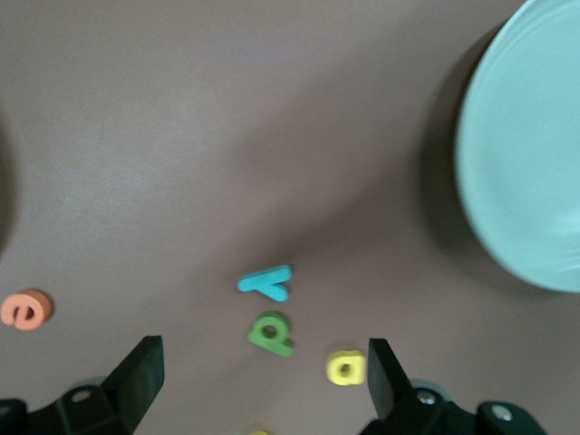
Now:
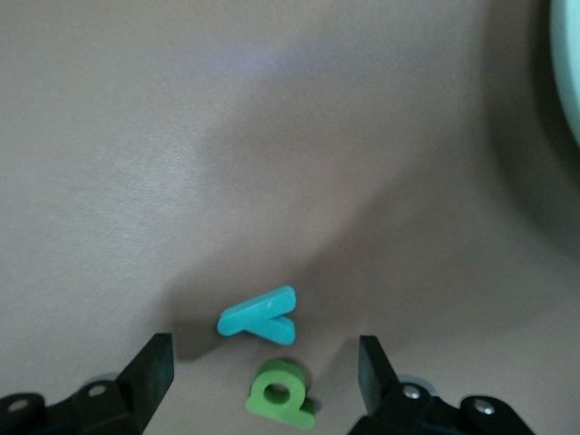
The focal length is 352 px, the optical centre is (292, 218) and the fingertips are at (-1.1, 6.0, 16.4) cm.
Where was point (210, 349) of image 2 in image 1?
[231, 298]
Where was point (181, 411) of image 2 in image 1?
[205, 338]
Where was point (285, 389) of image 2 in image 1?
[275, 330]
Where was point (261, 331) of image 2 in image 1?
[265, 291]
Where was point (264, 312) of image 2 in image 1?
[268, 279]
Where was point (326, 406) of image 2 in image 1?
[300, 344]
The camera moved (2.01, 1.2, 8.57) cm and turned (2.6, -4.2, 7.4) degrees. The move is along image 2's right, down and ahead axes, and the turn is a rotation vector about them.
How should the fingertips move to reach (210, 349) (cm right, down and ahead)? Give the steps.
Match in image 1: (231, 298)
Lens distortion: small
With the camera's turn undone = (231, 298) rotated by (-2.6, 4.2, -7.4) degrees = (268, 320)
Disparity in x = 268 − 210 = 58 px
Pixels from centre = 268 − 292 = -24 px
Depth = (focal length × move right − pixels from centre × move ahead) ÷ disparity = (352 × 2.01 − (-24) × 8.57) ÷ 58 = (707.52 − (-205.68)) ÷ 58 = 913.2 ÷ 58 = 15.7 cm
Right of the camera = (x − centre x) × depth ÷ focal length = (210 − 292) × 15.7 ÷ 352 = -3.7 cm
Down from the camera = (y − centre y) × depth ÷ focal length = (349 − 218) × 15.7 ÷ 352 = 5.8 cm
From the fingertips = (right, down, depth) − fingertips = (-3.7, 5.8, 15.7) − (-1.1, 6.0, 16.4) = (-2.6, -0.2, -0.7) cm
Between the fingers? maybe
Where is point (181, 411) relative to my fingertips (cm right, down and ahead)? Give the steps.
Match in image 1: (205, 338)
Lens distortion: small
With the camera's turn undone = (205, 338) rotated by (-2.6, 4.2, -7.4) degrees = (248, 363)
Disparity in x = 248 − 181 = 67 px
Pixels from centre = 248 − 292 = -44 px
Depth = (focal length × move right − pixels from centre × move ahead) ÷ disparity = (352 × 2.01 − (-44) × 8.57) ÷ 67 = (707.52 − (-377.08)) ÷ 67 = 1084.6 ÷ 67 = 16.2 cm
Right of the camera = (x − centre x) × depth ÷ focal length = (181 − 292) × 16.2 ÷ 352 = -5.1 cm
Down from the camera = (y − centre y) × depth ÷ focal length = (411 − 218) × 16.2 ÷ 352 = 8.9 cm
From the fingertips = (right, down, depth) − fingertips = (-5.1, 8.9, 16.2) − (-1.1, 6.0, 16.4) = (-4.0, 2.9, -0.2) cm
Between the fingers? no
